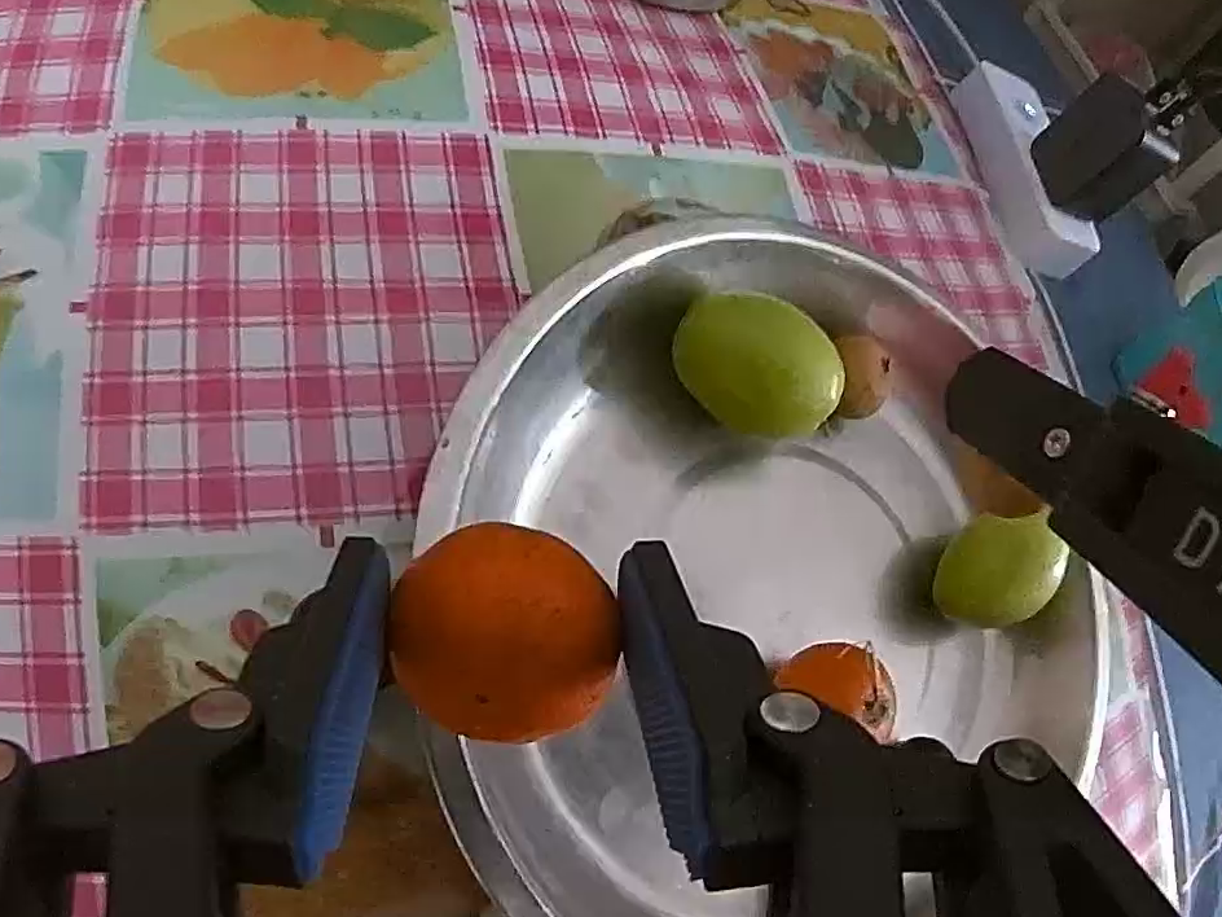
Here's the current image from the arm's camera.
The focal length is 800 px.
Looking at the image, the orange at (505, 635) is positioned relative to the plate at (577, 435) in this vertical direction: down.
the plate at (577, 435) is the destination; in depth from the camera, the orange at (505, 635) goes farther
